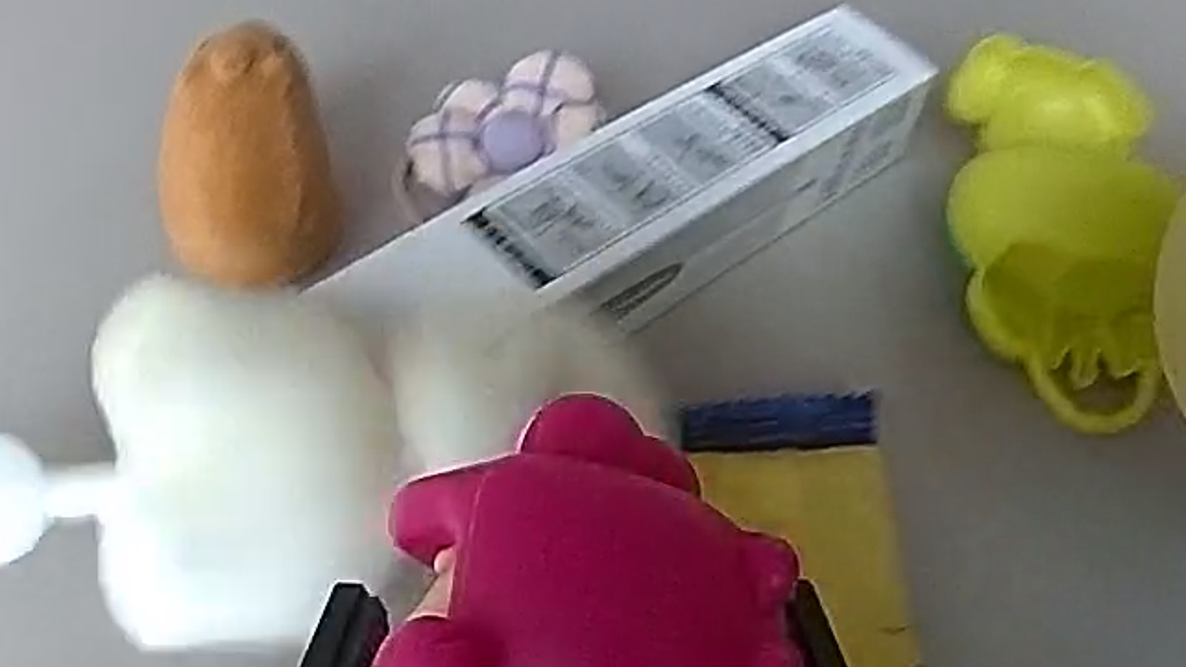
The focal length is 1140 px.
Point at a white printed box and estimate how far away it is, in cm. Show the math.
Location: (684, 178)
Opposite edges: (600, 128), (688, 295)
Size in the image = √((688 − 600)² + (295 − 128)²) = 189 px
True size ≈ 3.3 cm
Distance from the camera = focal length × true size ÷ size in the image = 1140 × 3.3 ÷ 189 = 19.9 cm
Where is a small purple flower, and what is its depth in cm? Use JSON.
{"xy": [508, 122], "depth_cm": 21.5}
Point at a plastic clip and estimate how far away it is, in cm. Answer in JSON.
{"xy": [204, 464], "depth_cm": 12.5}
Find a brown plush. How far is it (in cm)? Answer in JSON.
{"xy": [250, 159], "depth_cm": 17.6}
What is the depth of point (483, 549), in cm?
9.6
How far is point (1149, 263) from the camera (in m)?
0.191
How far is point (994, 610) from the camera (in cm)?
17.3
